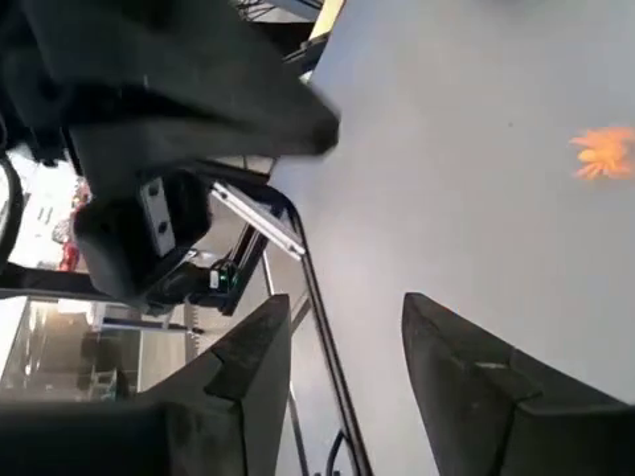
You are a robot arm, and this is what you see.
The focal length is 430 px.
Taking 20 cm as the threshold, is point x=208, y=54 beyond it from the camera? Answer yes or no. No.
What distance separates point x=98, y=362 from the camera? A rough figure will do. Approx. 408 cm.
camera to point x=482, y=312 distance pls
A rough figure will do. Approx. 28 cm.
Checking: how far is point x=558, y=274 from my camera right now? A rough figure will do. Approx. 24 cm.
